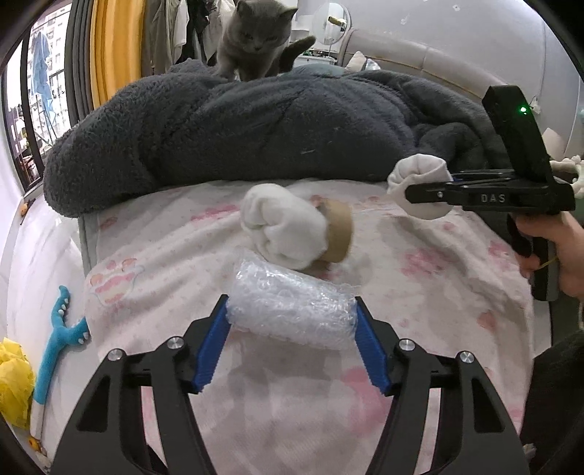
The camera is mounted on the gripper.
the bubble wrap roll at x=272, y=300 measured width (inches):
1.3
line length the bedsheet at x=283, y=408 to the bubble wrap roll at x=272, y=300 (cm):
6.1
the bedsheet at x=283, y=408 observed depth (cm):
9.4
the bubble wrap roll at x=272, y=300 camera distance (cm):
9.8
